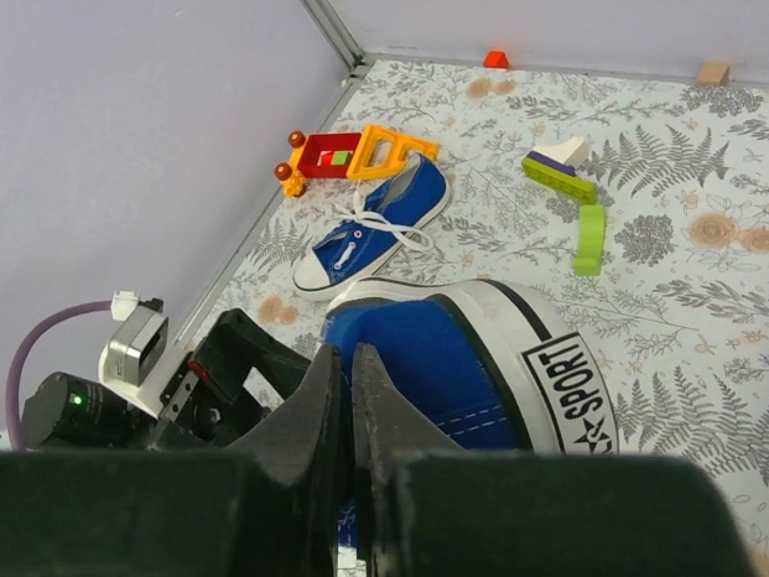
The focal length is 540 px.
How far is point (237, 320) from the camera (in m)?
0.44
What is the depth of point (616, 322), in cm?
54.5
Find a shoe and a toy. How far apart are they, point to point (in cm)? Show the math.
Shoe: pixel (380, 224), depth: about 69.8 cm
Toy: pixel (592, 212), depth: about 59.1 cm
Difference across the image: about 22.9 cm
Depth difference = 69.8 - 59.1 = 10.7 cm
Distance = sqrt(difference across the image^2 + depth difference^2) = sqrt(22.9^2 + 10.7^2) = 25.3 cm
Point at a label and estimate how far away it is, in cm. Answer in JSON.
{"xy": [560, 360], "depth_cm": 14.9}
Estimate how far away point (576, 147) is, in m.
0.62
